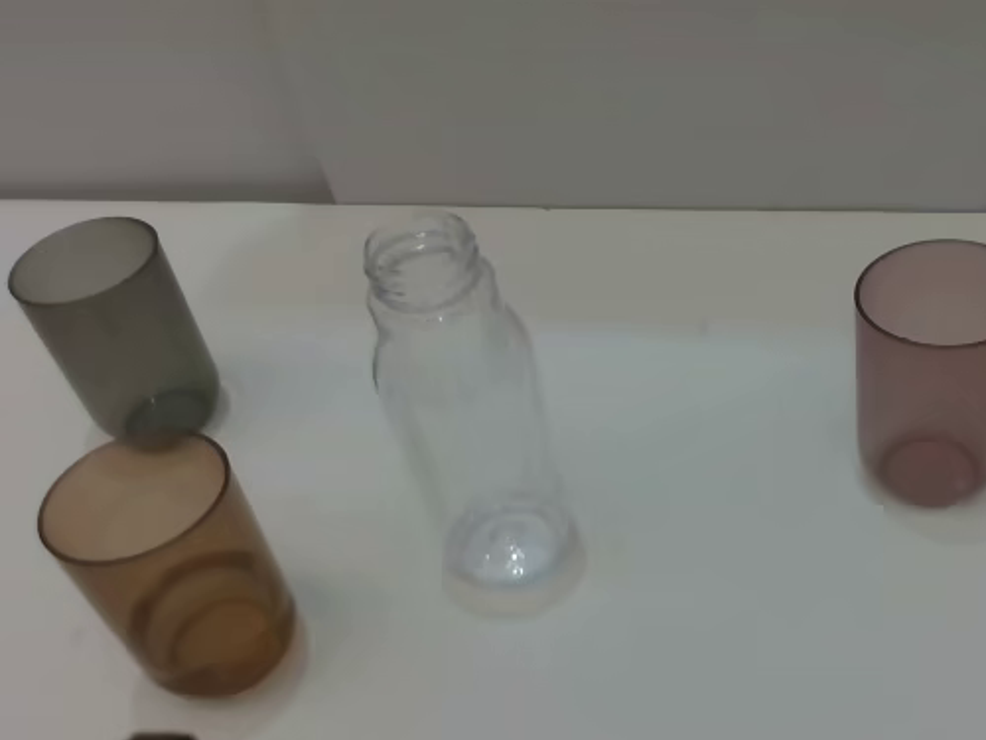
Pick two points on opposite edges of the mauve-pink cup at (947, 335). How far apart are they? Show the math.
Real span ≈ 11.1 cm
Edges: (947, 239), (947, 506)
Span in the image = 506 - 239 = 267 px
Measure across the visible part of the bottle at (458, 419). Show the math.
Real span ≈ 5.6 cm
Edges: (398, 440), (539, 393)
Span in the image = √((539 - 398)² + (440 - 393)²) = 149 px
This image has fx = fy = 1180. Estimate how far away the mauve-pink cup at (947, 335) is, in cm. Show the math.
Depth = focal length · real span / span in the image = 1180 · 11.1 / 267 = 49.1 cm
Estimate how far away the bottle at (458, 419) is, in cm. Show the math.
Depth = focal length · real span / span in the image = 1180 · 5.6 / 149 = 44.3 cm
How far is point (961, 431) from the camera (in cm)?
46.9
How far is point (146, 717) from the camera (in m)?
0.482
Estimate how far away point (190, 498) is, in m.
0.458
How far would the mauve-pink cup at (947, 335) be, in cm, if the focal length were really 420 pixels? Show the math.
Depth = focal length · real span / span in the image = 420 · 11.1 / 267 = 17.5 cm
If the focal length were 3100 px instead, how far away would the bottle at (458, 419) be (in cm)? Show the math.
Depth = focal length · real span / span in the image = 3100 · 5.6 / 149 = 116.5 cm
